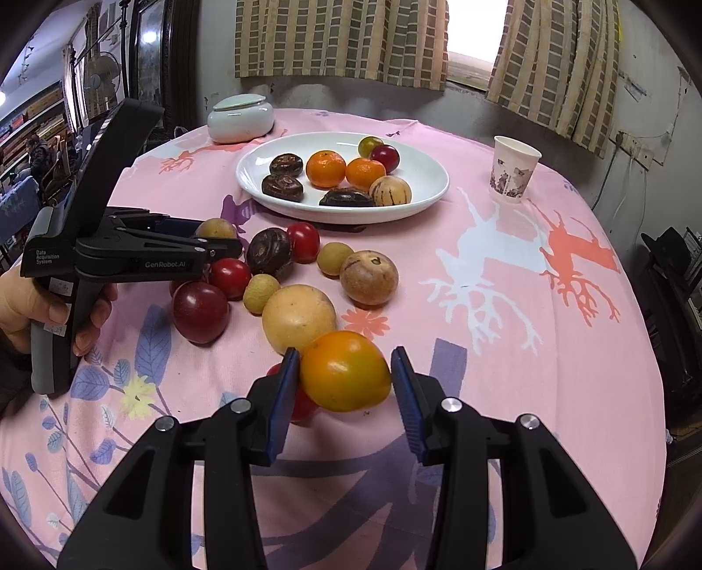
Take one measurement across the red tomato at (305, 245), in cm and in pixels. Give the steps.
Physical span: about 3.4 cm
Edge pixels: (300, 222), (310, 262)
Span in pixels = sqrt((310 - 300)^2 + (262 - 222)^2) = 41 px
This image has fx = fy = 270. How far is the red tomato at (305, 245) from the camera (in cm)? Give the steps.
Depth = focal length * physical span / span in pixels = 270 * 3.4 / 41 = 22.4 cm
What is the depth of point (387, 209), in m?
0.218
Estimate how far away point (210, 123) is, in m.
0.404
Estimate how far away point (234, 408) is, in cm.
7.1
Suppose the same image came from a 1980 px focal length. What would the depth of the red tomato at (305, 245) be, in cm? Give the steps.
Depth = focal length * physical span / span in pixels = 1980 * 3.4 / 41 = 164.2 cm
